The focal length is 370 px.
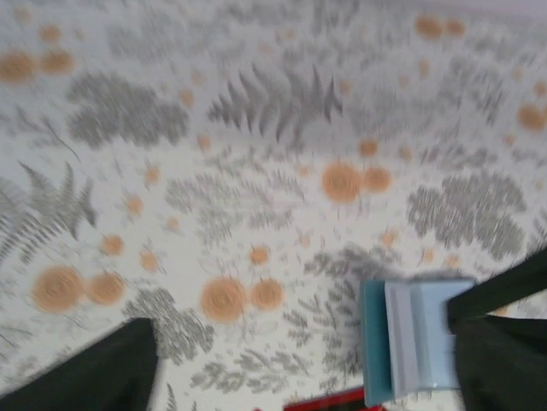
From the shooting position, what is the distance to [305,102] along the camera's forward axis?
0.428 m

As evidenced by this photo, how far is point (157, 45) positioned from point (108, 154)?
143mm

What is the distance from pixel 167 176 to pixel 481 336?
345 millimetres

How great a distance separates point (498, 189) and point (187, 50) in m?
0.400

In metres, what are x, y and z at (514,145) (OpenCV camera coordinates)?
(0.301, -0.074, 0.439)

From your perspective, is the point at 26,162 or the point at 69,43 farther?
the point at 69,43

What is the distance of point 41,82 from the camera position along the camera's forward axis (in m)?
0.403

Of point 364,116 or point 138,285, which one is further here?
point 364,116

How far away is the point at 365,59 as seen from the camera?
456mm

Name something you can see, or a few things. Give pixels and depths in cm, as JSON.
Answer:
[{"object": "card holder", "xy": [410, 338], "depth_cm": 33.5}]

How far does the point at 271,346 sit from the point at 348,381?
7.9 centimetres

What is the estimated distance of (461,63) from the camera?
470 mm

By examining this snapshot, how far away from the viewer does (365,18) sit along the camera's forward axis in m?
0.477

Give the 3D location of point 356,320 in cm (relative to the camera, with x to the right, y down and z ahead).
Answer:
(8.2, 11.3, 35.8)

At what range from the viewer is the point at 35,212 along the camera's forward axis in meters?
0.362

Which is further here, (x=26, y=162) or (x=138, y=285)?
(x=26, y=162)

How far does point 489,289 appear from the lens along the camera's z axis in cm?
13.5

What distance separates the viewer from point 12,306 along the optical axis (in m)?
0.335
